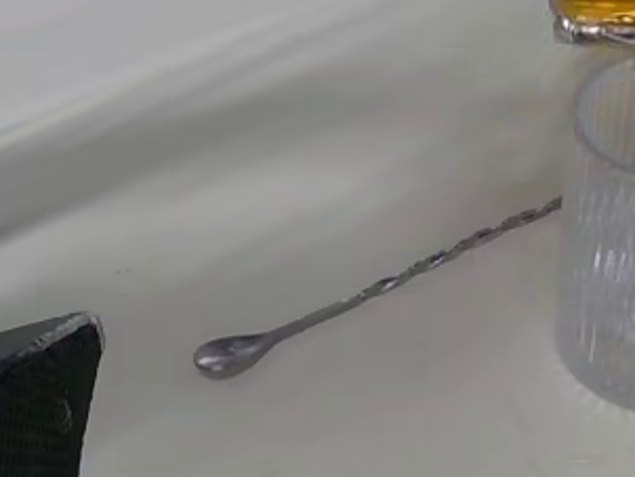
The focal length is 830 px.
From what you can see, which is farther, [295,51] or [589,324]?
[295,51]

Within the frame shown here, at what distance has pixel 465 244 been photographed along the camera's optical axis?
327mm

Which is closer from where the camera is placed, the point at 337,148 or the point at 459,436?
the point at 459,436

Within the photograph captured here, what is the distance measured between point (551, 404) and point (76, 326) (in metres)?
0.206

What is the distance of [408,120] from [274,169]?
6.9 cm

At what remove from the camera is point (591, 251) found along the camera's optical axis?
0.241m

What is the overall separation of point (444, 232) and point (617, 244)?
0.107 meters

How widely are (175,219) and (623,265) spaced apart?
0.195m

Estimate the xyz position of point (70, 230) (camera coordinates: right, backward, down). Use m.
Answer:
(-0.109, -0.364, -0.003)

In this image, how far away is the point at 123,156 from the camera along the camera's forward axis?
40.1cm

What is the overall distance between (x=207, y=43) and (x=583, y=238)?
0.959 feet

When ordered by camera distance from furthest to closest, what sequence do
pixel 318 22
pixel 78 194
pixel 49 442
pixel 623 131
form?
pixel 318 22 → pixel 78 194 → pixel 623 131 → pixel 49 442

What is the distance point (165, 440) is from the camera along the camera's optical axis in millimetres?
273

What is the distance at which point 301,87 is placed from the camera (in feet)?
1.397

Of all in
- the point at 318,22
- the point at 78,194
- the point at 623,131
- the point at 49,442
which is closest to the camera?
the point at 49,442

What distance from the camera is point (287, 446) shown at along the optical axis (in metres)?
0.266

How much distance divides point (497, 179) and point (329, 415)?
5.37 inches

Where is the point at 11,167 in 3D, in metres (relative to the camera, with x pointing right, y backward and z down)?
(-0.151, -0.406, -0.035)

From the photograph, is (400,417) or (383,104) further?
(383,104)

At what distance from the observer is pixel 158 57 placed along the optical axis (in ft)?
1.533

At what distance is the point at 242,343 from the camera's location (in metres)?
0.301

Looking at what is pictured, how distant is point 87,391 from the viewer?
96 mm

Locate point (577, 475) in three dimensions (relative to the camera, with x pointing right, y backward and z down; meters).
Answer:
(0.078, -0.247, 0.072)
